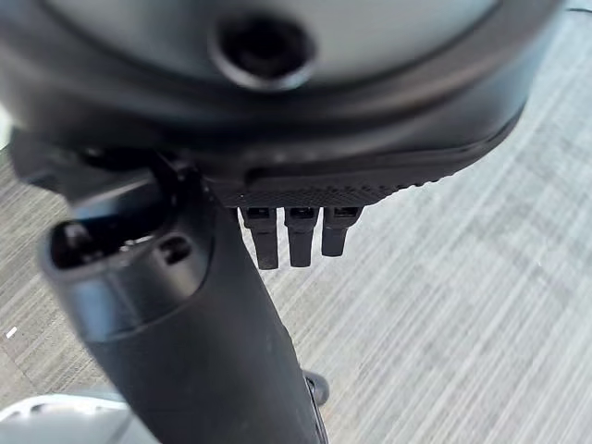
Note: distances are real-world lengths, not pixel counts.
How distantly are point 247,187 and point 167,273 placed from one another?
0.097 feet

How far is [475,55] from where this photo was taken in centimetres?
4.7

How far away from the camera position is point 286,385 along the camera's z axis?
0.292 feet

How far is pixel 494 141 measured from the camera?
6.6 cm

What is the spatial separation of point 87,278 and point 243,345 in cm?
3.5

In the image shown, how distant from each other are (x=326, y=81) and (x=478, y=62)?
0.088ft

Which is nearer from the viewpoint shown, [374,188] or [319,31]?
[319,31]

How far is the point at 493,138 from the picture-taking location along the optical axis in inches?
2.54

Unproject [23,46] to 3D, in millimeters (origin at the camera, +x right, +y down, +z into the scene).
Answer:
(-40, -27, 40)

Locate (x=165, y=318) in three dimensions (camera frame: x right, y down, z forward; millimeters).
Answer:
(-24, 16, 51)

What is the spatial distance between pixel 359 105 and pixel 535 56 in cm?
4.0

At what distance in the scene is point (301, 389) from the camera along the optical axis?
0.105 meters

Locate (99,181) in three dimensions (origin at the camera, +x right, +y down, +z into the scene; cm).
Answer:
(-3.5, -0.9, 5.0)

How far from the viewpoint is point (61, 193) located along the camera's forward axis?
5.0 centimetres

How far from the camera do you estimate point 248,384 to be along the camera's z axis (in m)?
0.072

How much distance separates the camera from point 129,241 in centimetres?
5.0

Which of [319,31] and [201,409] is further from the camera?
[201,409]

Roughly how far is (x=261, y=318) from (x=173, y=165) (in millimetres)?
42

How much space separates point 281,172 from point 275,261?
0.141m

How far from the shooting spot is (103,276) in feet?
0.151
